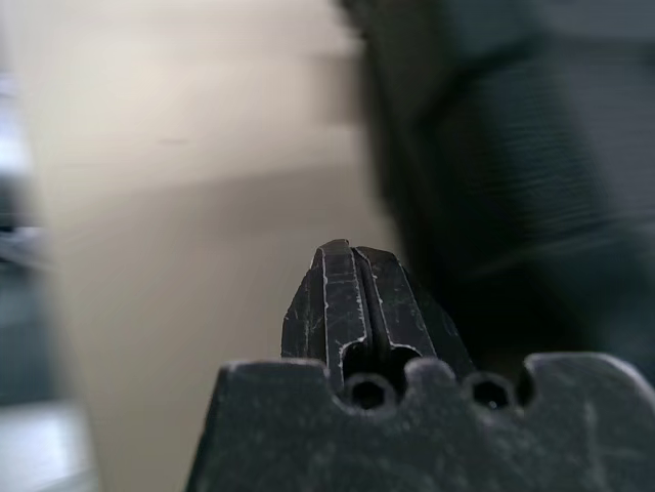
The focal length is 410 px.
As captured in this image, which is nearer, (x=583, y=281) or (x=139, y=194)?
(x=583, y=281)

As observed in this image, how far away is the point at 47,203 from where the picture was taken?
0.115 meters

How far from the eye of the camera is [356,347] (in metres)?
0.061

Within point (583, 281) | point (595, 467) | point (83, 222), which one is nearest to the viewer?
point (595, 467)

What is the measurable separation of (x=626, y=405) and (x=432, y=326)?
2.6 cm

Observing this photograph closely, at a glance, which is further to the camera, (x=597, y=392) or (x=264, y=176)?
(x=264, y=176)

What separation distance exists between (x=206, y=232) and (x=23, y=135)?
6.3 cm

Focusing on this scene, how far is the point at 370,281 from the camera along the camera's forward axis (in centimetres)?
7.4

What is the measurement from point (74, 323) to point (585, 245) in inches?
4.59

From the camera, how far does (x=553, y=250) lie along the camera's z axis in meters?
0.062

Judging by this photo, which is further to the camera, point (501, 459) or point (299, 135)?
point (299, 135)

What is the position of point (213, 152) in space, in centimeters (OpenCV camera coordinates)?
(-3.3, -2.8, 12.3)

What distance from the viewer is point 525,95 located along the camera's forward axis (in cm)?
6.8

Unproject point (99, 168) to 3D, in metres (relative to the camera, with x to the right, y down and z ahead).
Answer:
(-0.066, -0.022, 0.119)

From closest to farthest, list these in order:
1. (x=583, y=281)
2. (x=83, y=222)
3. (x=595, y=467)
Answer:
(x=595, y=467) < (x=583, y=281) < (x=83, y=222)

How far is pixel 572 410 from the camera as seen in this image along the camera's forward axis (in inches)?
1.85

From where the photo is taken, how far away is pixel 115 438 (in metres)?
0.098

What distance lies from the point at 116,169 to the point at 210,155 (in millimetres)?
28

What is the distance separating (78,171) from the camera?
118mm

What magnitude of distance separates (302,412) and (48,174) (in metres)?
0.112

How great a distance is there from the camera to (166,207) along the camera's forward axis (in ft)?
0.384

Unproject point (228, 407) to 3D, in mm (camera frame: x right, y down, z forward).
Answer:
(-11, 19, 48)
